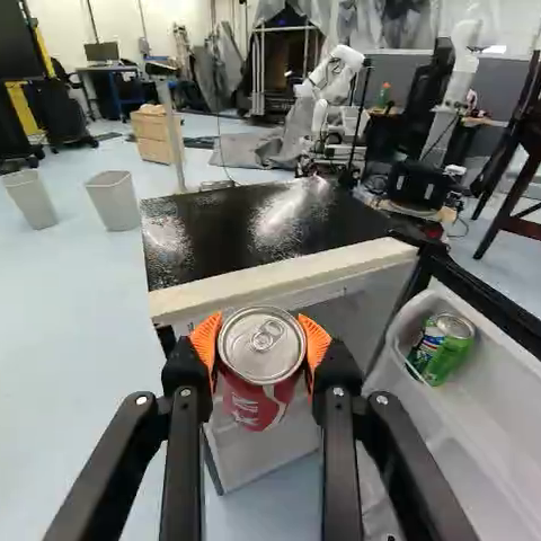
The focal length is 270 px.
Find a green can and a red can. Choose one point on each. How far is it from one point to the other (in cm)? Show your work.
Green can: at (442, 349), depth ≈ 38.9 cm
Red can: at (263, 367), depth ≈ 16.0 cm
Offset across the image ≈ 26.1 cm
Depth offset = 38.9 - 16.0 = 22.9 cm
Distance = √(offset across the image² + depth offset²) = √(26.1² + 22.9²) = 34.7 cm
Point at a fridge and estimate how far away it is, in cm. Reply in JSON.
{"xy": [281, 280], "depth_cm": 38.8}
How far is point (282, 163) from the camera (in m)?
3.314
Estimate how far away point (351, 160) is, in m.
2.264
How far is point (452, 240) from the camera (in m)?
2.051
